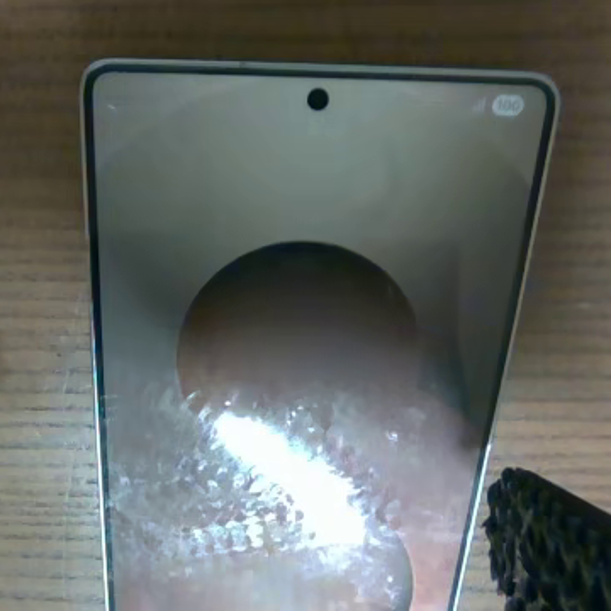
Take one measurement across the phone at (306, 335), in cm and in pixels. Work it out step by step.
Real span ≈ 8.3 cm
Edges: (94, 335), (511, 335)
Apparent span = 511 - 94 = 417 px
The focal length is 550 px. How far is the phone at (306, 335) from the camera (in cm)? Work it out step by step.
Distance from the camera = focal length × real span / apparent span = 550 × 8.3 / 417 = 10.9 cm
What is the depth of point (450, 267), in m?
0.105
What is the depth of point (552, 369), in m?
0.112
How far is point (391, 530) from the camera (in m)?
0.121
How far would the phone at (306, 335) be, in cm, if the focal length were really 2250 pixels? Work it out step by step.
Distance from the camera = focal length × real span / apparent span = 2250 × 8.3 / 417 = 44.8 cm
